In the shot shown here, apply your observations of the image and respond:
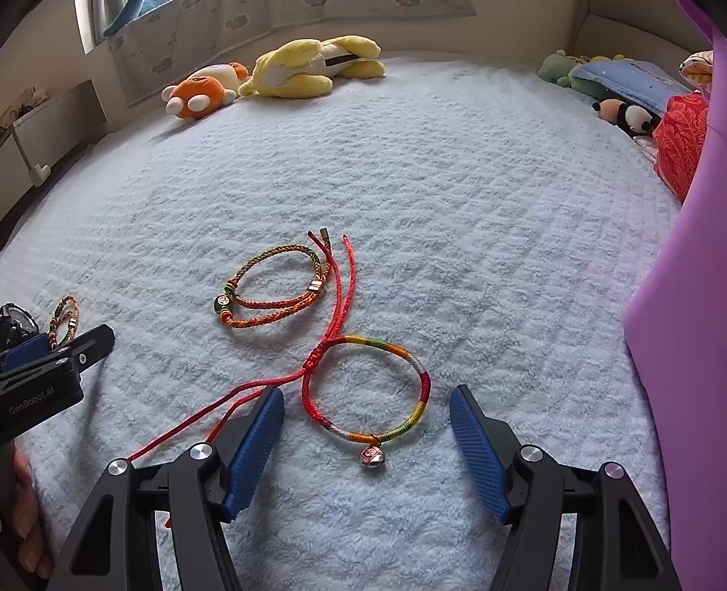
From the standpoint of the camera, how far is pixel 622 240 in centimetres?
16.8

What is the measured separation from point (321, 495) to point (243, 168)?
10.45 inches

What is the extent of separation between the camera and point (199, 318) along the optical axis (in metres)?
0.14

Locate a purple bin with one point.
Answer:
(702, 330)

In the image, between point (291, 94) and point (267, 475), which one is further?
point (291, 94)

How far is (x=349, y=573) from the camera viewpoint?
0.231ft

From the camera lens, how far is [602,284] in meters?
0.14

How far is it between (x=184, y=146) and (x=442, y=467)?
0.45 meters

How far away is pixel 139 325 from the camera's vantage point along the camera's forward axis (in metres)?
0.14

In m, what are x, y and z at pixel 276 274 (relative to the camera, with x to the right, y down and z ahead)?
(-0.046, -0.011, 0.158)

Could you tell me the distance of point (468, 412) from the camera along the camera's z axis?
9.2 cm

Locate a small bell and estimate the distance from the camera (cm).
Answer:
(372,456), 9.7 cm

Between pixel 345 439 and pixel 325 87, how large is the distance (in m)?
0.48

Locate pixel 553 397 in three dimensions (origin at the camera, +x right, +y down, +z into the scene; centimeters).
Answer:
(8.0, 4.1, 10.5)

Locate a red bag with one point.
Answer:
(678, 130)

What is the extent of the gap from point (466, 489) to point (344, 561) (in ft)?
0.16

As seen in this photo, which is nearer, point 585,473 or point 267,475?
point 585,473

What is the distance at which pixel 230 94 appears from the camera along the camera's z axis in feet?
1.45

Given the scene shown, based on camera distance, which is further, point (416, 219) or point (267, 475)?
point (416, 219)

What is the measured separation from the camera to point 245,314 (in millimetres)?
143
